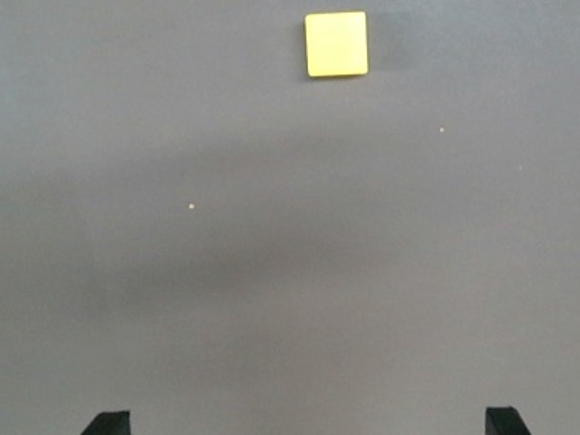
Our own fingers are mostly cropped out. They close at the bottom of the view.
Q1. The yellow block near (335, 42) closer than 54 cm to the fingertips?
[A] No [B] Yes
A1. [B] Yes

